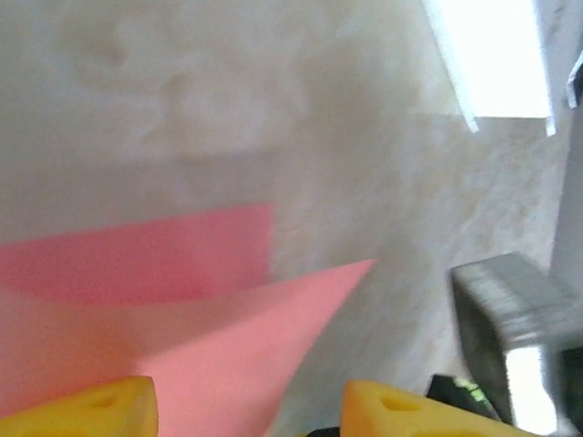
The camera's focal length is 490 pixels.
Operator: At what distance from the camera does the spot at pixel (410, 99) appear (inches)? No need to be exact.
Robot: The depth of the spot at pixel (410, 99) is 9 in.
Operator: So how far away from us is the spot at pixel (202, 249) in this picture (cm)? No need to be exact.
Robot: The spot at pixel (202, 249) has a depth from the camera of 13 cm.
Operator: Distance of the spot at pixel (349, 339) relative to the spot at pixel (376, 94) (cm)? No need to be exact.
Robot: Taking depth into account, the spot at pixel (376, 94) and the spot at pixel (349, 339) are 10 cm apart.
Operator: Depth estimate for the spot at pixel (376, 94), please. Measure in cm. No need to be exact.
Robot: The z-distance from the camera to the spot at pixel (376, 94) is 19 cm.
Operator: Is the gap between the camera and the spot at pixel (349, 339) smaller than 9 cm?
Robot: no
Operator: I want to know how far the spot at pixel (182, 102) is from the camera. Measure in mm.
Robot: Seen from the camera, the spot at pixel (182, 102) lies at a depth of 117 mm.
